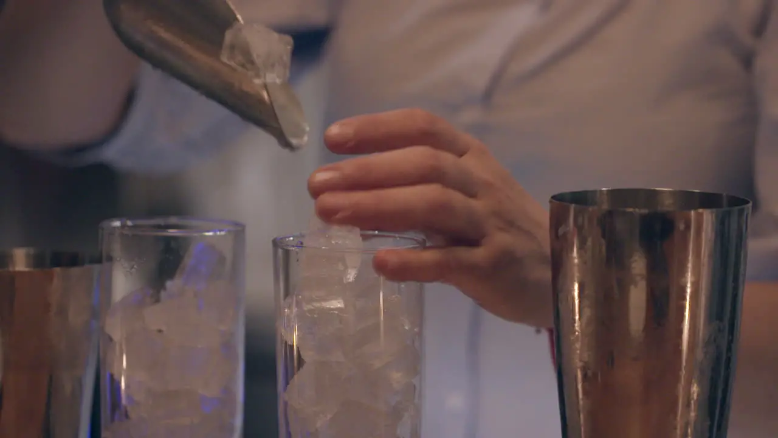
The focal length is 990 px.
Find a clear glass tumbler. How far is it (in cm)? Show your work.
Pixel: (171, 328)
Edges: (171, 437), (172, 218)
Size in the image = √((172 − 171)² + (437 − 218)²) = 219 px
True size ≈ 11.5 cm
Distance = focal length × true size ÷ size in the image = 990 × 11.5 ÷ 219 = 52.0 cm
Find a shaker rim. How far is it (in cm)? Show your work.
Pixel: (650, 200)
Edges: (550, 199), (750, 202)
Size in the image = √((750 − 550)² + (202 − 199)²) = 200 px
True size ≈ 8.8 cm
Distance = focal length × true size ÷ size in the image = 990 × 8.8 ÷ 200 = 43.6 cm
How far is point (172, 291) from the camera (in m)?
0.523
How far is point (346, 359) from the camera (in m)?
0.456
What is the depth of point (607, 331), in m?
0.392
